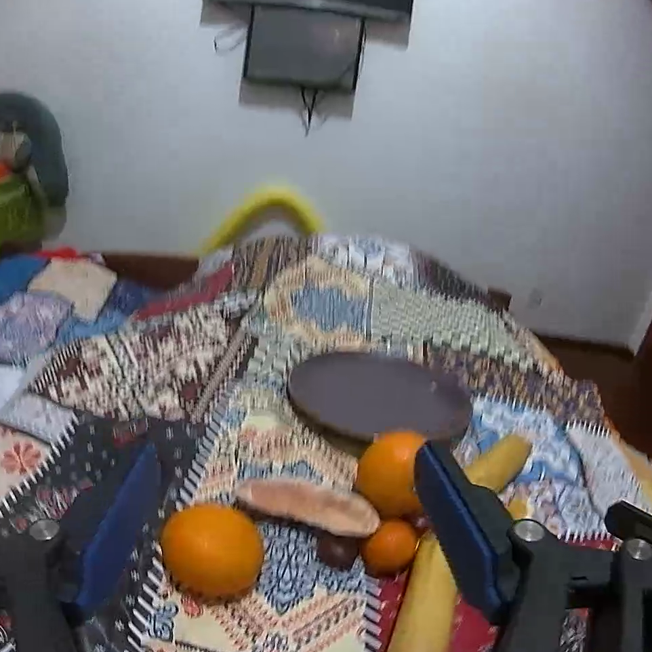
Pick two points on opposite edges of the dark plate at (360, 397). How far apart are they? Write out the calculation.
Physical size ≈ 19.0 cm
Opposite edges: (288, 381), (470, 417)
Size in pixels = √((470 − 288)² + (417 − 381)²) = 186 px
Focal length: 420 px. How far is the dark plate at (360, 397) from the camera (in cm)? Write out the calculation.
Depth = focal length × physical size / size in pixels = 420 × 19.0 / 186 = 42.9 cm
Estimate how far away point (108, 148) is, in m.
1.400
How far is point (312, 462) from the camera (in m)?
0.342
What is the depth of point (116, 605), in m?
0.199
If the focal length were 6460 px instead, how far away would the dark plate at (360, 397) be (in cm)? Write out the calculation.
Depth = focal length × physical size / size in pixels = 6460 × 19.0 / 186 = 659.9 cm
